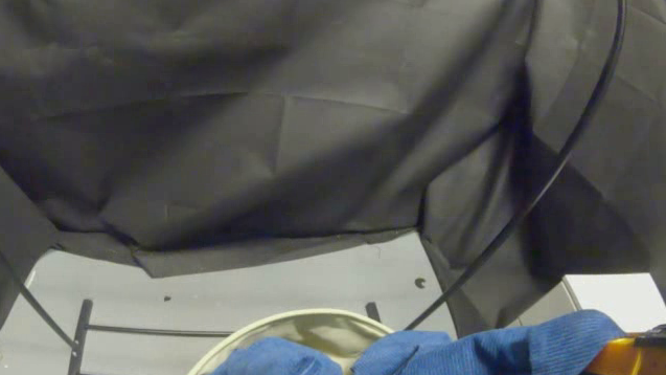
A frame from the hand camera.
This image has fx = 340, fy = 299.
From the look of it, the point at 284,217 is 111.6 centimetres from the camera.
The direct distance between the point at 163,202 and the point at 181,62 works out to 49.4 centimetres.
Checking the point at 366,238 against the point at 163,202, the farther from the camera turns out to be the point at 366,238.
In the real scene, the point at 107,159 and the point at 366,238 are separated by 98.8 centimetres, point to point.
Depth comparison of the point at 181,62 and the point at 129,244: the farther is the point at 129,244.
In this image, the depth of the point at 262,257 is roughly 106.6 centimetres.
